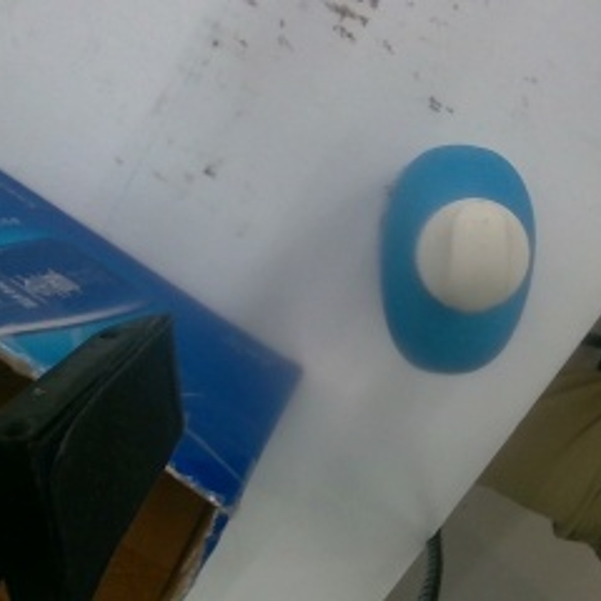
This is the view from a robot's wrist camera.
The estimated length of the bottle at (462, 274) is 7.8 centimetres.
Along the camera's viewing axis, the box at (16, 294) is 22.4 centimetres out.
